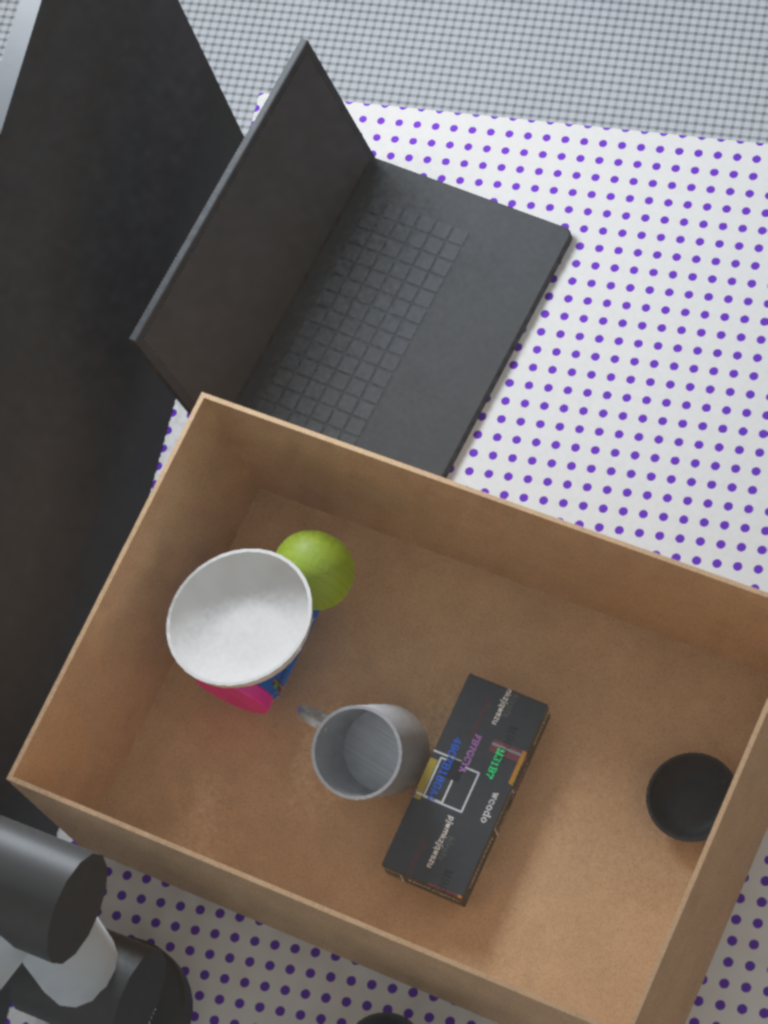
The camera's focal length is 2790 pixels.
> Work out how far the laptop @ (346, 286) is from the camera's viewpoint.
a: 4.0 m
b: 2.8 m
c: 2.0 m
b
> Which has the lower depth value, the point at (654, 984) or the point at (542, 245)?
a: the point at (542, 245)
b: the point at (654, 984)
b
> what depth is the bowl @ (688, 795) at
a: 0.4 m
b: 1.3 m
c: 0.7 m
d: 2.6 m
d
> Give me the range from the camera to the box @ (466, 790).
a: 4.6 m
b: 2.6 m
b
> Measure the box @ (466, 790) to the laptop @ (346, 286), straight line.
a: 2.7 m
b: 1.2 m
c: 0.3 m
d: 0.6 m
d
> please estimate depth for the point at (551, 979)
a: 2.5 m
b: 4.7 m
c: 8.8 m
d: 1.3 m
a
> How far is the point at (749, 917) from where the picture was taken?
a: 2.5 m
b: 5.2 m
a
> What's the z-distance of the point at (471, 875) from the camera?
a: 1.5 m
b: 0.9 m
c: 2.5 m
c
